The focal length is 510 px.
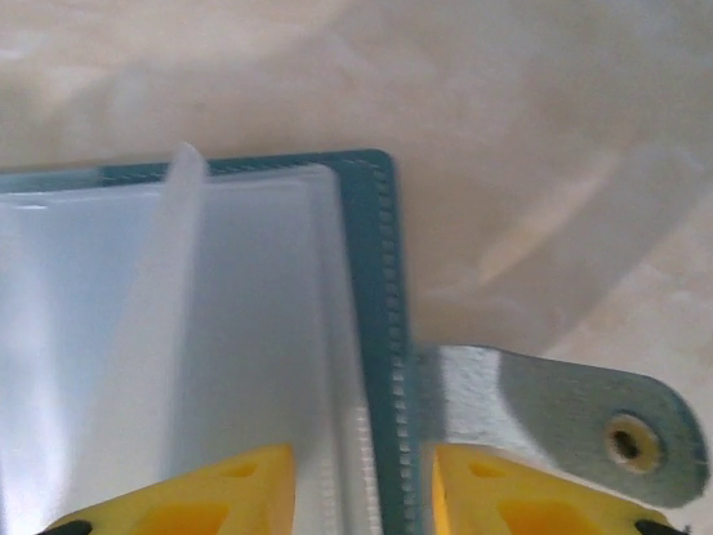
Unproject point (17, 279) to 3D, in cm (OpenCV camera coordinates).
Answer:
(-6.7, 0.2, 10.0)

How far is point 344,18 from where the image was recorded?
0.107 metres

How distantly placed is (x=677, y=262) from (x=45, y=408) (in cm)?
14.2

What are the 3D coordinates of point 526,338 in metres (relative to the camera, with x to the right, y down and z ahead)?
(0.038, 0.016, 0.114)

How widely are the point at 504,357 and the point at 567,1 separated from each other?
0.080 meters

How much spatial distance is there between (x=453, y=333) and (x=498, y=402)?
1.8 cm

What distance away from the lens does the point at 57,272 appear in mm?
101

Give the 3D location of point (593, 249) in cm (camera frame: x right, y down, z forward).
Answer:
(5.4, -0.4, 11.5)

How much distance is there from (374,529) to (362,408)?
2.7cm

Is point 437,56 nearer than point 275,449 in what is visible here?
No

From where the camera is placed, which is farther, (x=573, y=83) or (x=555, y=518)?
(x=573, y=83)

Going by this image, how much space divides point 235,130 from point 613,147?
84 mm

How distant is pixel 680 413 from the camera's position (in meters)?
0.074

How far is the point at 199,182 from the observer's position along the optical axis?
0.103 m

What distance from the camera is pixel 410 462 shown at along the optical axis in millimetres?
107

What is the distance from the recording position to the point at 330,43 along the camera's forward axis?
0.350ft

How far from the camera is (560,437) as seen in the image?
9.2cm

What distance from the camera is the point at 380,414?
105mm

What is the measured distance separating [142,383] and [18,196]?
44 mm

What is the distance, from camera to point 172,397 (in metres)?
0.101
